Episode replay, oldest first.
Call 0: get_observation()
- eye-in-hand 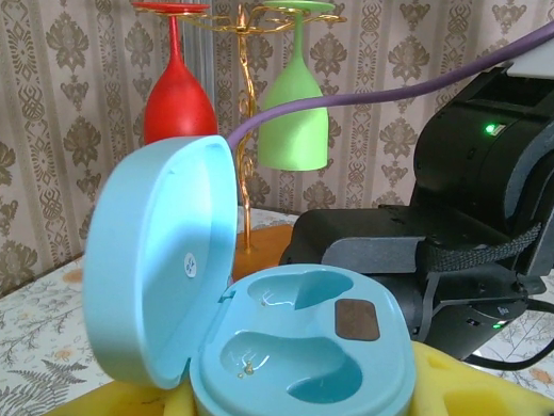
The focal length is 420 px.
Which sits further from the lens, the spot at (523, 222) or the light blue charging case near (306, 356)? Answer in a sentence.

I think the spot at (523, 222).

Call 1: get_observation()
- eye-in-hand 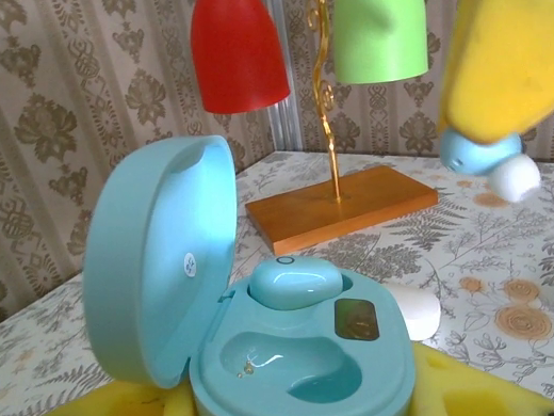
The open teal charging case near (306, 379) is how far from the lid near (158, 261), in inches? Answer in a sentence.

It comes to 1.3 in.

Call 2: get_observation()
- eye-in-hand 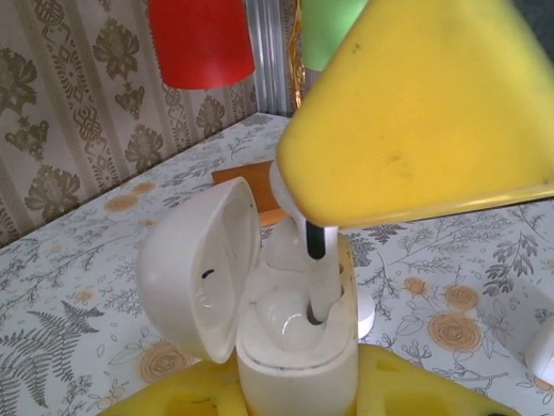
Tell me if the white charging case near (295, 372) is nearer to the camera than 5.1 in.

Yes

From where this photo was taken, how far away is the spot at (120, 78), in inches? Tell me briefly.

21.7 in or so.

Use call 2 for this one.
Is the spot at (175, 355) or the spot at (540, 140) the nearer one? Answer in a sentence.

It looks like the spot at (540, 140) is nearer.

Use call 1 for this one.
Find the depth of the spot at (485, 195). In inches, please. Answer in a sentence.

The depth is 19.6 in.

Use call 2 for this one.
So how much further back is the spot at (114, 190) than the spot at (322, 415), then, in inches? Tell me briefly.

Something like 19.4 in.

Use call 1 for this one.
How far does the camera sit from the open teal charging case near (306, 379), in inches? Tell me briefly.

About 2.8 in from the camera.

